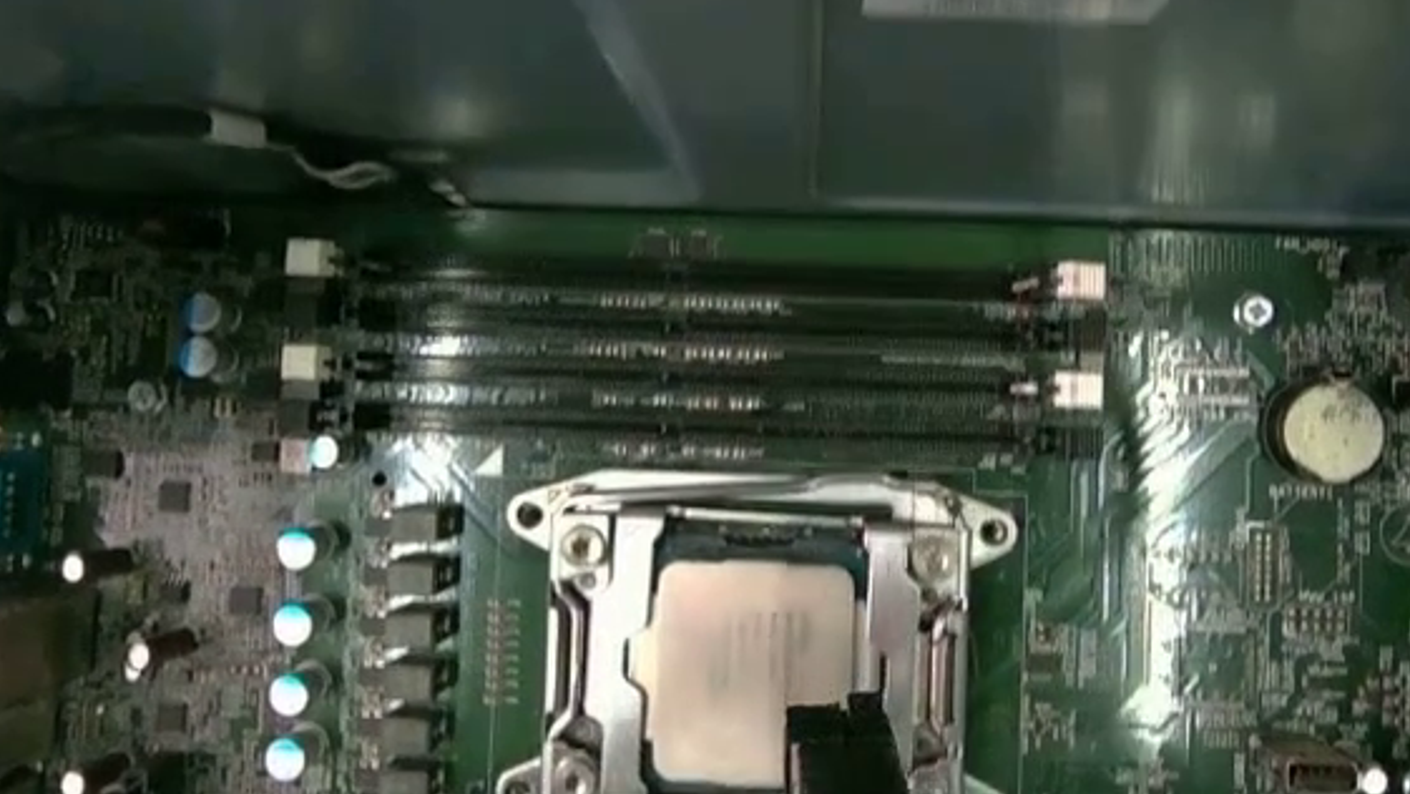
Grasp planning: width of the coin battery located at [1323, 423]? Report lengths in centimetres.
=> 2.4 centimetres.
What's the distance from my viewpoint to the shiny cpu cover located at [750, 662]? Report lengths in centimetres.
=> 19.4 centimetres.
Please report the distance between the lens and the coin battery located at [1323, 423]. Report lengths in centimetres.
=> 19.7 centimetres.
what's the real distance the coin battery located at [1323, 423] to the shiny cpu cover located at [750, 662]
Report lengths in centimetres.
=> 12.3 centimetres.
